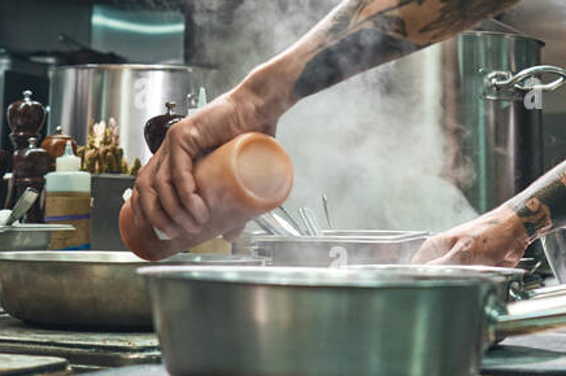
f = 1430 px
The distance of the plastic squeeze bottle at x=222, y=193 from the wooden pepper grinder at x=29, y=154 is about 3ft.
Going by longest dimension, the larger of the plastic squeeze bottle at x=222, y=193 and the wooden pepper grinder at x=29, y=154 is the wooden pepper grinder.
